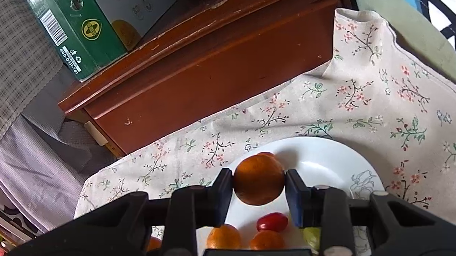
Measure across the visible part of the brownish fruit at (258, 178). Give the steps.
Physical size ≈ 2.8 cm
Endpoints: (258, 154), (258, 205)
Size in the image = 205 − 154 = 51 px
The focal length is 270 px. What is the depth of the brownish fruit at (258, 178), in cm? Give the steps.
Depth = focal length × physical size ÷ size in the image = 270 × 2.8 ÷ 51 = 14.8 cm
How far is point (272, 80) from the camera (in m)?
0.396
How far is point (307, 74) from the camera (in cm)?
38.8
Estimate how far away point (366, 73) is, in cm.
33.9
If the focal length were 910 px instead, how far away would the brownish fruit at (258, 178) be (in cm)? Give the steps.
Depth = focal length × physical size ÷ size in the image = 910 × 2.8 ÷ 51 = 50.0 cm
